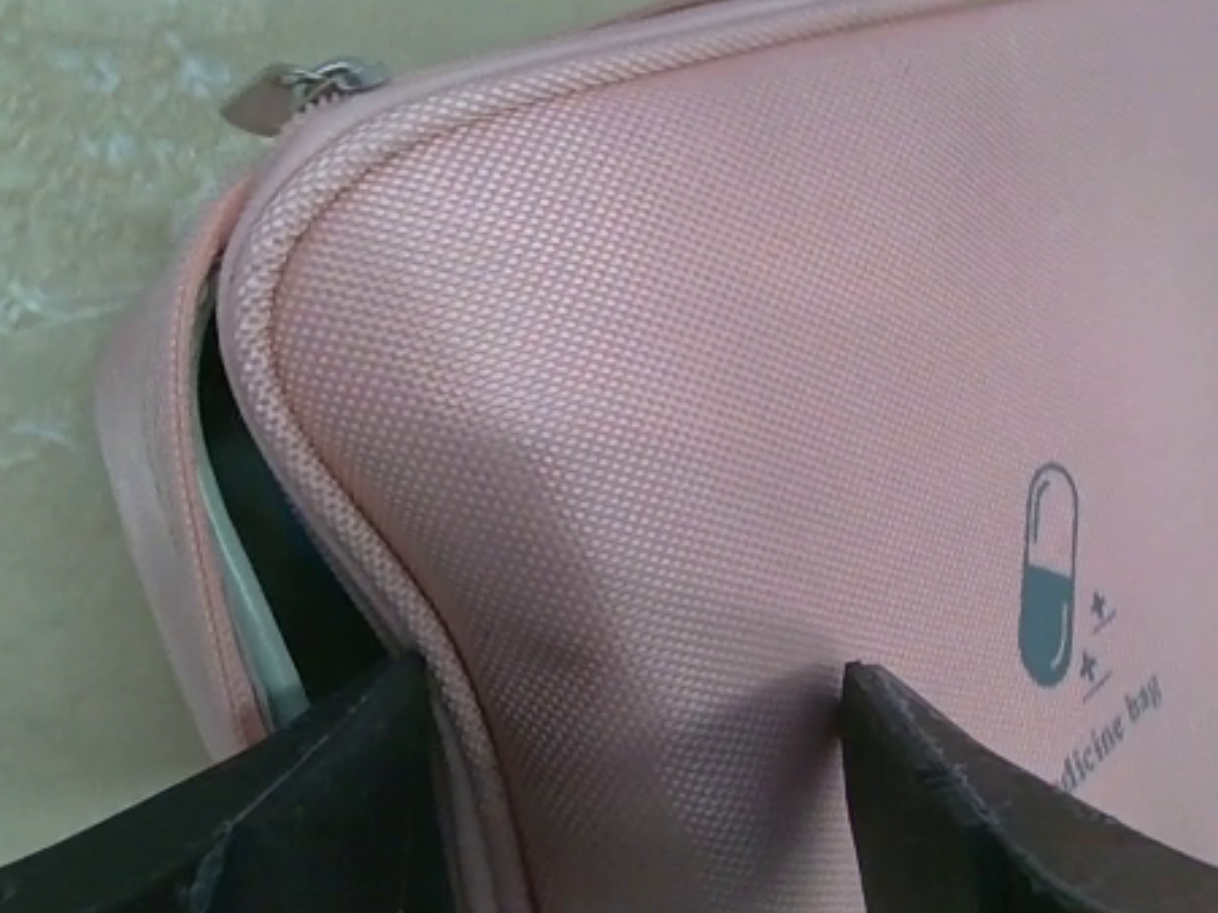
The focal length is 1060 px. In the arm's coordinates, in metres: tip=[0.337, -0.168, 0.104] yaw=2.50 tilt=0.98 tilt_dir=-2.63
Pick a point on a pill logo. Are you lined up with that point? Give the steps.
Pill logo: at (1054, 501)
Spot straight below the gripper: (631, 684)
Offset right in the image ≈ 0.082 m
Offset up in the image ≈ 0.027 m
Image right, in the arm's axes = (cos(yaw), sin(yaw)) = (cos(2.50), sin(2.50)) = (-0.801, 0.598)
Image up, in the arm's axes = (-sin(yaw), cos(yaw)) = (-0.598, -0.801)
Move = offset right × image right + offset up × image up = 0.082 × (-0.801, 0.598) + 0.027 × (-0.598, -0.801) = (-0.082, 0.027) m
New position = tip + move = (0.337, -0.168) + (-0.082, 0.027) = (0.255, -0.141) m
Length of the move = √((-0.082)² + 0.027²) = 0.086 m
Lined up (within 0.02 m)? 0.086 ≥ 0.02, so no
